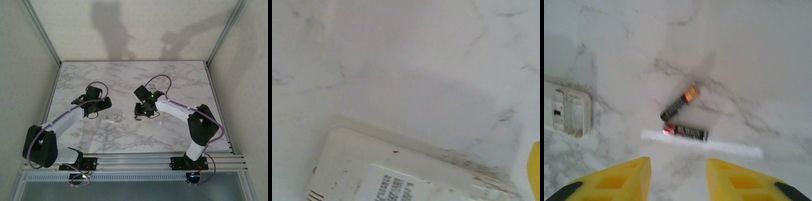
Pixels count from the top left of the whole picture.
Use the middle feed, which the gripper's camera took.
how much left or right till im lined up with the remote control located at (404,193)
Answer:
Right by 0.4 cm.
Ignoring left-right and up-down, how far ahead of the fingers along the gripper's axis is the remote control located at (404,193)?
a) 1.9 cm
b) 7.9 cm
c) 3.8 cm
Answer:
c
